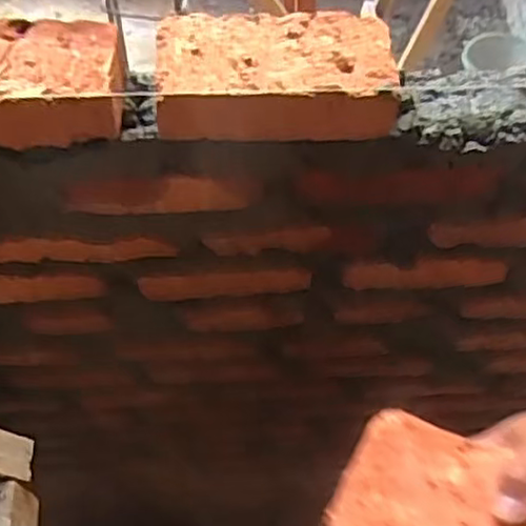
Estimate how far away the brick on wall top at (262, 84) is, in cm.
58.4
